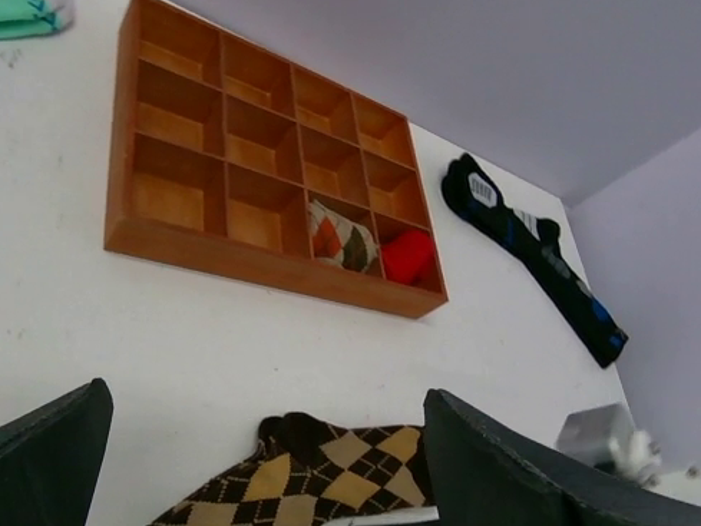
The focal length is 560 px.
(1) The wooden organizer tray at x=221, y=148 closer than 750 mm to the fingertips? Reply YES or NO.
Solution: YES
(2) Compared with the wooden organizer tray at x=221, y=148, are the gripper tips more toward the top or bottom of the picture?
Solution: bottom
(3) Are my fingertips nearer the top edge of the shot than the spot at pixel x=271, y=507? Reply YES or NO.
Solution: YES
